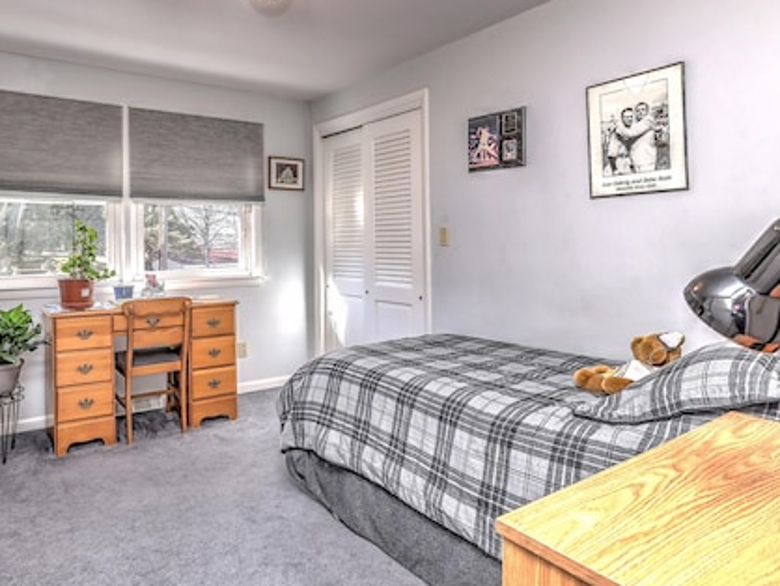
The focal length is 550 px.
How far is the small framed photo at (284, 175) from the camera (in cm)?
458.0
